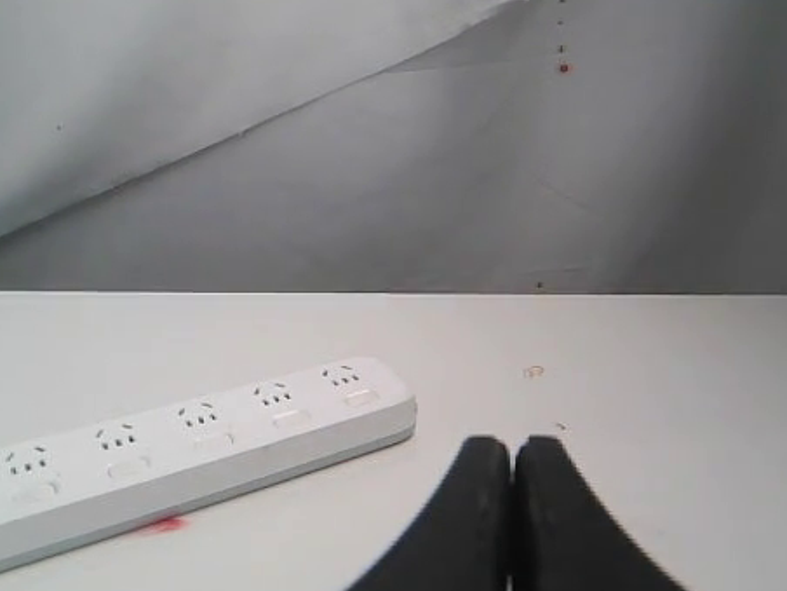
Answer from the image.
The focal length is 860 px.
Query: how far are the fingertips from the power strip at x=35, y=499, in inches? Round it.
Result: around 14 in
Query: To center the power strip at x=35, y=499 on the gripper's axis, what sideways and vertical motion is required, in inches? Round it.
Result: left 8 in; down 6 in
